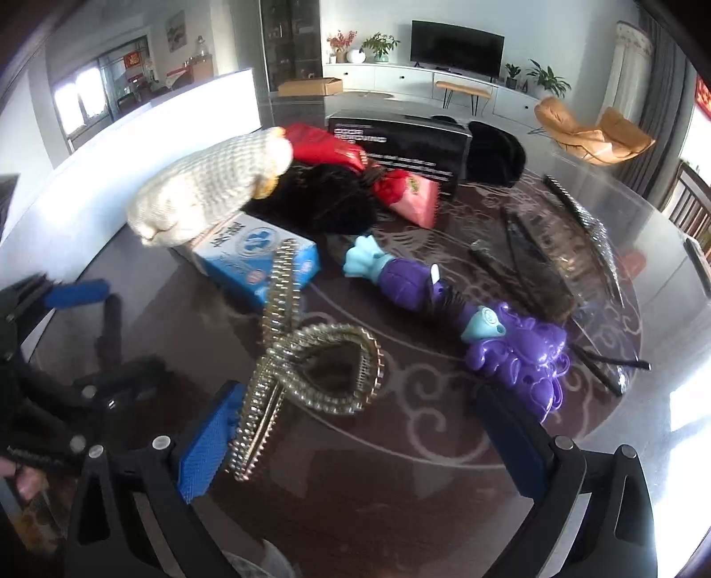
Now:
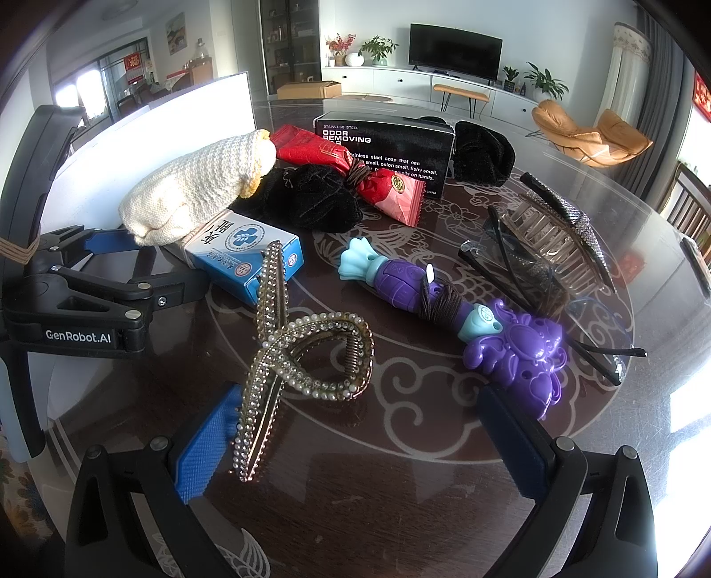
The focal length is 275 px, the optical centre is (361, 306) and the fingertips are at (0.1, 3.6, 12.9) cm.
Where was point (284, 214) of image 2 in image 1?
[297, 216]
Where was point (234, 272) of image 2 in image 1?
[246, 279]
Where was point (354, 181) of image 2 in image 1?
[368, 181]
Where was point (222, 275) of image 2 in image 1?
[233, 281]
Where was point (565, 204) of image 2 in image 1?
[579, 208]
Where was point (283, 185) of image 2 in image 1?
[296, 185]
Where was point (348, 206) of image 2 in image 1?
[363, 208]
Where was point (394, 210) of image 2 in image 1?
[409, 212]
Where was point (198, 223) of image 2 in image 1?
[208, 225]
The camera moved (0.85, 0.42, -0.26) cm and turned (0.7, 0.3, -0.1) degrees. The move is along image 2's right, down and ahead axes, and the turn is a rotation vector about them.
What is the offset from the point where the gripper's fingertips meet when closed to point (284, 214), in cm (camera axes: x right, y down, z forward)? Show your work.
In image 1: (297, 216)
Lens distortion: too large to triangulate
Depth ~ 15.4 cm
Right of the camera ~ -4.7 cm
Down from the camera ~ -5.6 cm
From the fingertips = (right, down, depth) - fingertips = (-4.7, -5.6, 15.4) - (0.1, 3.6, 12.9) = (-4.8, -9.2, 2.5) cm
Between the fingers? no
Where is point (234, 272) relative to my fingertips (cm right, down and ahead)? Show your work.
In image 1: (246, 279)
Lens distortion: too large to triangulate
Depth ~ 12.2 cm
Right of the camera ~ -6.1 cm
Down from the camera ~ -1.6 cm
From the fingertips = (right, down, depth) - fingertips = (-6.1, -1.6, 12.2) - (0.1, 3.6, 12.9) = (-6.2, -5.2, -0.7) cm
Between the fingers? no
